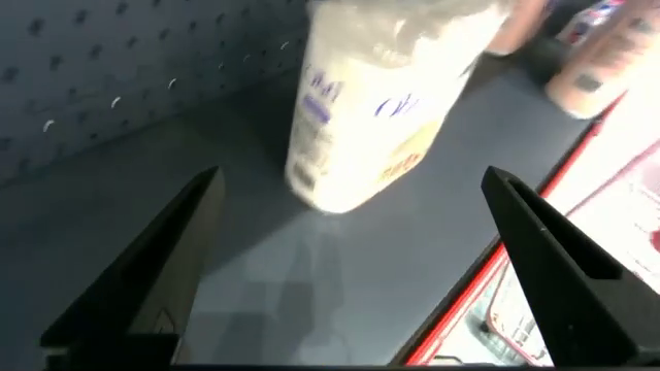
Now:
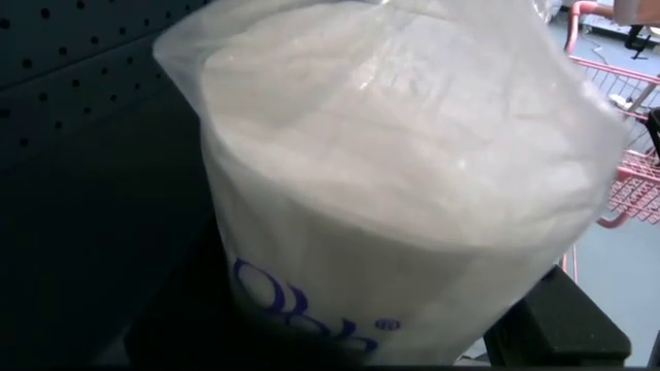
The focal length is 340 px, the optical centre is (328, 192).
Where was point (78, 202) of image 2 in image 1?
[224, 154]
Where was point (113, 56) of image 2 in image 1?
[272, 42]
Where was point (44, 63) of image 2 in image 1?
[229, 44]
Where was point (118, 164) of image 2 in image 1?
[253, 130]
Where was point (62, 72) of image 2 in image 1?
[237, 51]
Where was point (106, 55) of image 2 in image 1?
[268, 41]
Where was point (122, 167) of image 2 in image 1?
[255, 134]
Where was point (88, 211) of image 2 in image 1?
[229, 163]
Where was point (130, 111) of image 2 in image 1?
[268, 85]
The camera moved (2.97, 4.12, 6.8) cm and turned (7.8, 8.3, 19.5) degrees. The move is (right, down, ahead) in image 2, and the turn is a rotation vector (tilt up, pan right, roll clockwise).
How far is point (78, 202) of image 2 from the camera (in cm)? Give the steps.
Match in image 1: (224, 154)
Lens distortion: small
With the camera's turn undone = (224, 154) rotated by (-7.8, -8.3, -19.5) degrees = (169, 247)
Disparity in x = 169 − 78 = 91 px
Pixels from centre = 169 − 328 = -159 px
Depth = (focal length × move right − pixels from centre × move ahead) ÷ disparity = (340 × 2.97 − (-159) × 6.8) ÷ 91 = (1009.8 − (-1081.2)) ÷ 91 = 2091 ÷ 91 = 23.0 cm
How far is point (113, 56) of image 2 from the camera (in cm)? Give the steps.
Match in image 1: (272, 42)
Lens distortion: small
With the camera's turn undone = (272, 42) rotated by (-7.8, -8.3, -19.5) degrees = (185, 123)
Disparity in x = 185 − 113 = 72 px
Pixels from centre = 185 − 328 = -143 px
Depth = (focal length × move right − pixels from centre × move ahead) ÷ disparity = (340 × 2.97 − (-143) × 6.8) ÷ 72 = (1009.8 − (-972.4)) ÷ 72 = 1982.2 ÷ 72 = 27.5 cm
